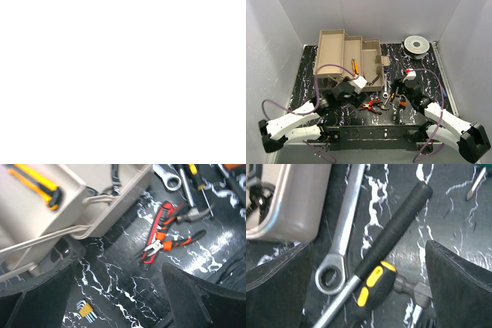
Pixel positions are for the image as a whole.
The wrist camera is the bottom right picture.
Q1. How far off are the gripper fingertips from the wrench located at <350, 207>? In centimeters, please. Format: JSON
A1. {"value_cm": 14.3}

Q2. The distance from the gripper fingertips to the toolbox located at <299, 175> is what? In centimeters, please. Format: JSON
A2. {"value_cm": 11.5}

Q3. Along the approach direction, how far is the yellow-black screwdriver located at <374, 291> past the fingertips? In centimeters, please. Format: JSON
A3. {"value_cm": 1.1}

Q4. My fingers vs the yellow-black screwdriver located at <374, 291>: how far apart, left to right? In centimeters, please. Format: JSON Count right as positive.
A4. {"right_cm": 0.5}

